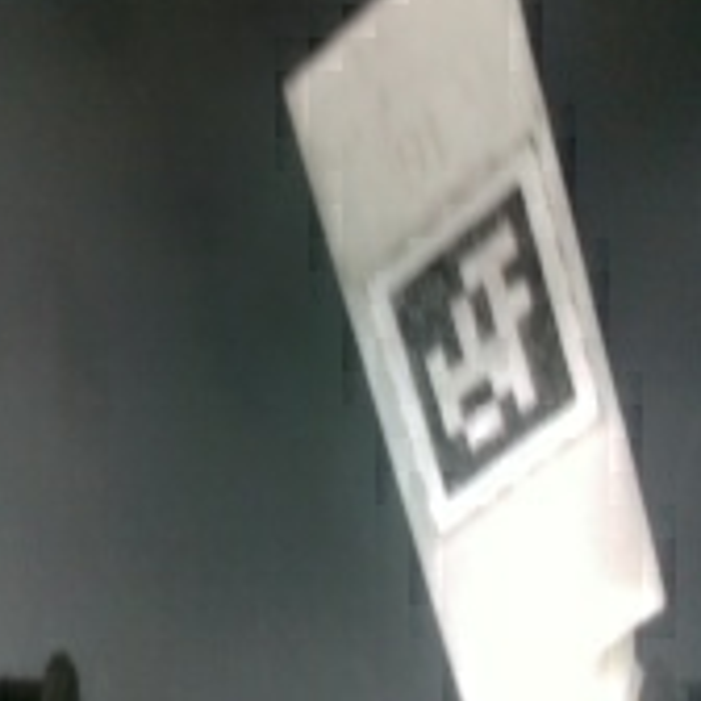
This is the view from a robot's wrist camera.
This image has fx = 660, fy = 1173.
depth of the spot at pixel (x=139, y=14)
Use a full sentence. The spot at pixel (x=139, y=14) has a depth from the camera of 11.7 centimetres.
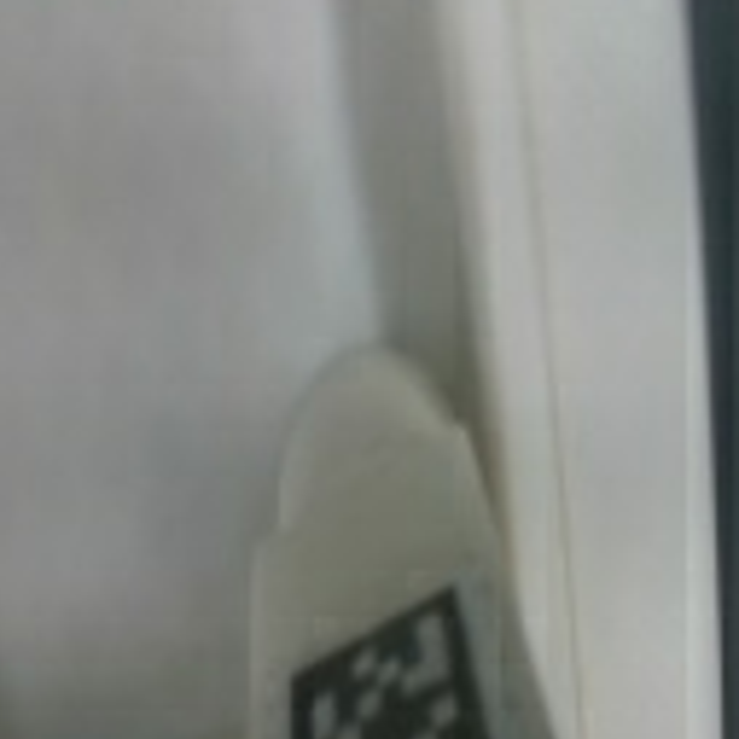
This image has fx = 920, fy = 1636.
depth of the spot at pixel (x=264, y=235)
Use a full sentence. The spot at pixel (x=264, y=235) has a depth from the camera of 14.5 centimetres.
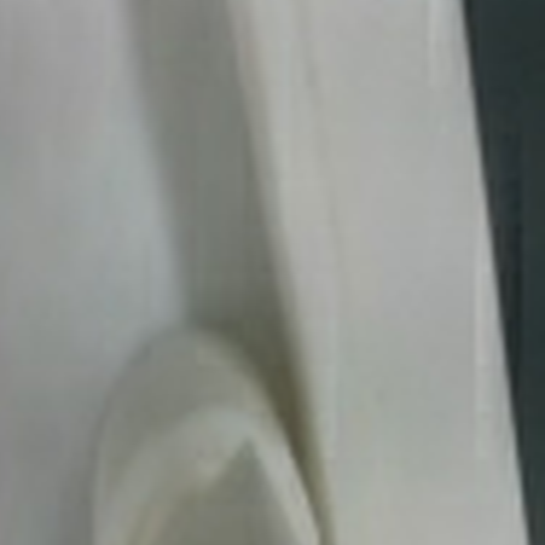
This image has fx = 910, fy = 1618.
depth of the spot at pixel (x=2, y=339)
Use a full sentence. The spot at pixel (x=2, y=339) has a depth from the camera of 14.4 centimetres.
